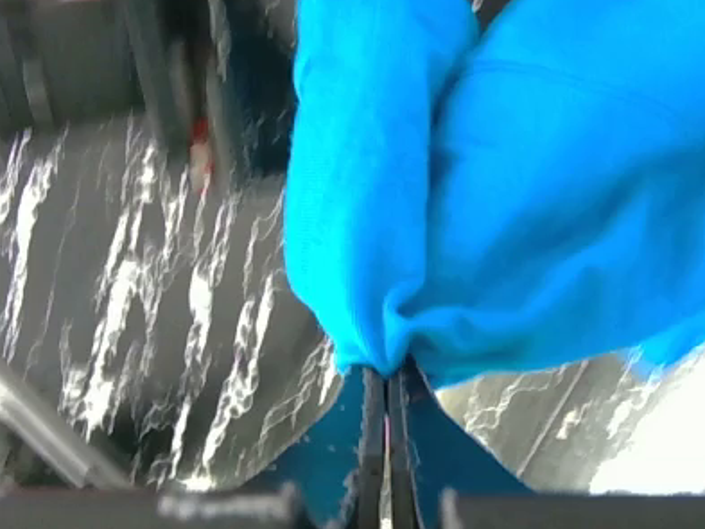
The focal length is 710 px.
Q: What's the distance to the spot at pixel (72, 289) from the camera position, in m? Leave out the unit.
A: 0.63
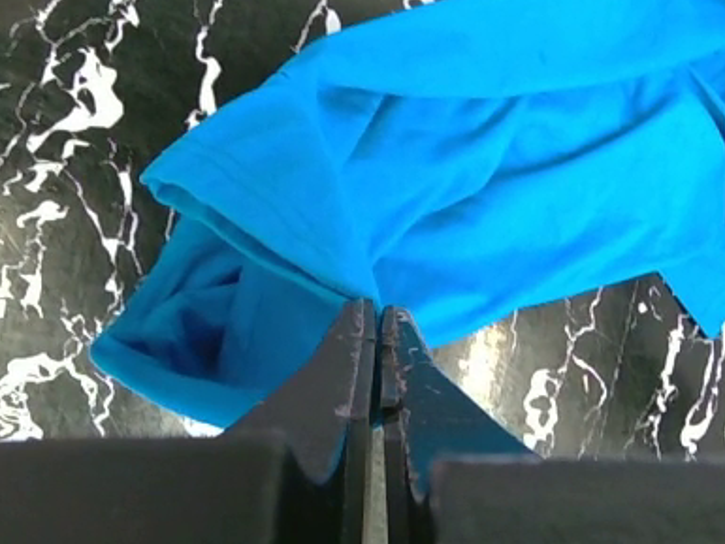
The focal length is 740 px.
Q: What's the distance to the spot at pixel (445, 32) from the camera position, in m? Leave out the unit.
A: 0.37
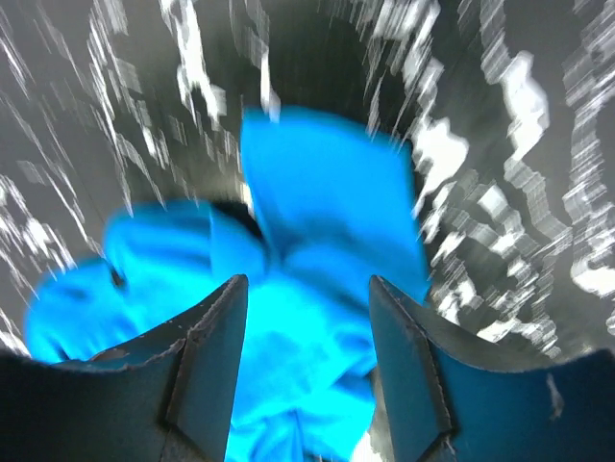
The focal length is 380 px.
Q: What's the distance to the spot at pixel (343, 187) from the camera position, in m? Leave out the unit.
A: 0.24
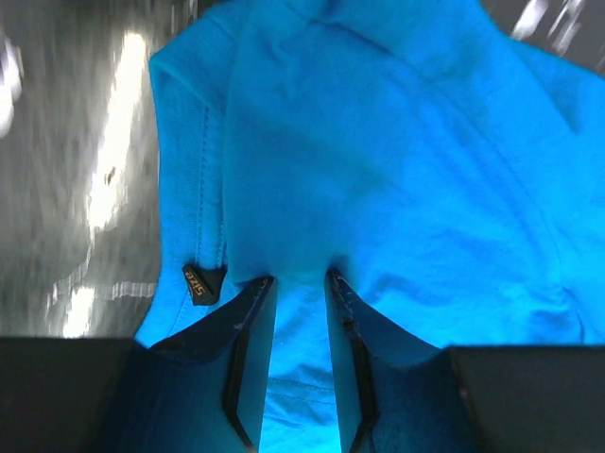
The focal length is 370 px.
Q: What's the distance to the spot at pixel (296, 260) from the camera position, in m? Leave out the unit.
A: 0.14
